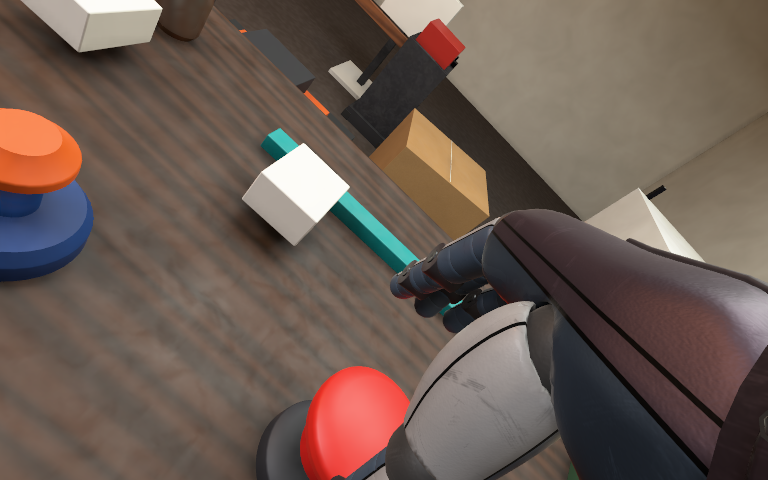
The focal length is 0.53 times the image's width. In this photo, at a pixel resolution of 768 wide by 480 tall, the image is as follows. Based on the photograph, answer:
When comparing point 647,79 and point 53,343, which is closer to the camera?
point 53,343

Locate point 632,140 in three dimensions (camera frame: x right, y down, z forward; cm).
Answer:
(257.4, -103.1, 433.2)

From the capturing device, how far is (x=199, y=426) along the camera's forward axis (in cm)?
33.9

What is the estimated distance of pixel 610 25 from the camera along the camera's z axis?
3.906 metres

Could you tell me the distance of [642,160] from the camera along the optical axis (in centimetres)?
439.9

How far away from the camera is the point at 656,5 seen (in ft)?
12.253

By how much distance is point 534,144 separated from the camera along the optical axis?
15.235 ft

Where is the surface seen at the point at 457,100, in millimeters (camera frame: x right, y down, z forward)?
(762, -1447, 4337)

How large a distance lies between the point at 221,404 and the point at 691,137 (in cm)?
510.3

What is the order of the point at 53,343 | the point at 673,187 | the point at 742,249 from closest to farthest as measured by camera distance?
the point at 53,343 → the point at 742,249 → the point at 673,187

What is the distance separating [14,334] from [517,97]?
15.613 feet

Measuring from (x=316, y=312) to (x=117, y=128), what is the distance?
29.2 cm

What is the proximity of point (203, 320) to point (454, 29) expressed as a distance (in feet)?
15.109

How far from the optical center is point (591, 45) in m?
4.028

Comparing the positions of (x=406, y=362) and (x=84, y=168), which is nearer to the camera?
(x=84, y=168)

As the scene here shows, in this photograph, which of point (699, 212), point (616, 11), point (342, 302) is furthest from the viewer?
point (616, 11)

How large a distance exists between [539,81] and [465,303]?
472.6 cm

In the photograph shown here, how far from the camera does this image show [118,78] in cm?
48.7

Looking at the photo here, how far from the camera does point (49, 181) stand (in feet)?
0.916

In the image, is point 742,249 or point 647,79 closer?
point 742,249

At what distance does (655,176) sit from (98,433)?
17.151 ft

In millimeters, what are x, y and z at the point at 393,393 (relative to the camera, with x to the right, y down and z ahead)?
(8, 128, 348)

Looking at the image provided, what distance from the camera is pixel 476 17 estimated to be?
4.198m
